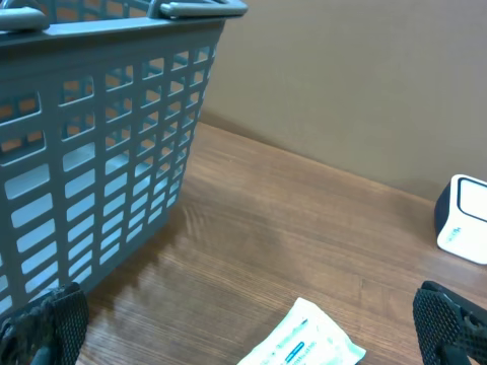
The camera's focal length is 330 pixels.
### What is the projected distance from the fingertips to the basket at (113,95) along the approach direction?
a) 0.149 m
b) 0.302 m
a

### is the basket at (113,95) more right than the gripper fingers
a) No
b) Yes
a

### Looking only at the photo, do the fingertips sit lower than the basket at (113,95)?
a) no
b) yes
b

